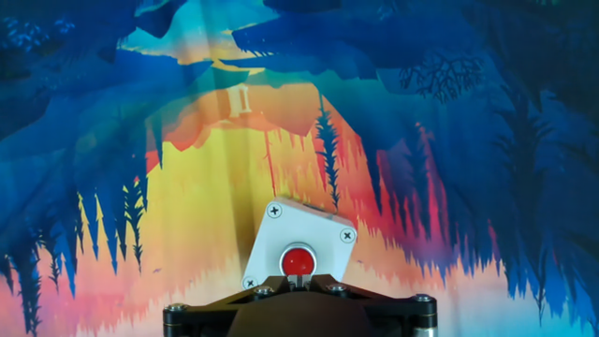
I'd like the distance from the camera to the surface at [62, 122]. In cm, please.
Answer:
40.9 cm
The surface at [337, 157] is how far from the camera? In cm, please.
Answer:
40.5 cm
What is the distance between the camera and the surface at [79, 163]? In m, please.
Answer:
0.409 m
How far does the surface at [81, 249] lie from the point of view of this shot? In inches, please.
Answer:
16.3 in
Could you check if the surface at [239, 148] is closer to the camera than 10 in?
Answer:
no
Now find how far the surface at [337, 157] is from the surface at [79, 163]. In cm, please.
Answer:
24.9 cm
